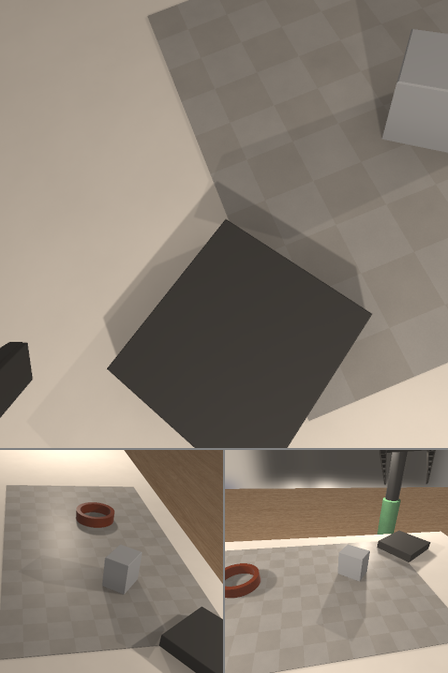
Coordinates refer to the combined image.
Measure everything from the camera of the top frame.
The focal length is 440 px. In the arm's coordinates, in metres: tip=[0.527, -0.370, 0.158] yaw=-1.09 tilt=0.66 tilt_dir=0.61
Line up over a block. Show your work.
Block: pixel (446, 91)
Going straight down, the gripper lands at: (288, 393)
Error right in the image ~ 0.105 m
Error up in the image ~ 0.171 m
Image right, in the arm's axes = (cos(yaw), sin(yaw)) = (cos(-1.09), sin(-1.09)) = (0.462, -0.887)
Image up, in the arm's axes = (-sin(yaw), cos(yaw)) = (0.887, 0.462)
Move = error right * image right + error up * image up = 0.105 * (0.462, -0.887) + 0.171 * (0.887, 0.462) = (0.200, -0.014) m
New position = tip + move = (0.527, -0.370) + (0.200, -0.014) = (0.727, -0.384) m
Length of the move = sqrt(0.200**2 + (-0.014)**2) = 0.200 m
Lined up to begin with (within 0.02 m)? 0.200 >= 0.02, so no
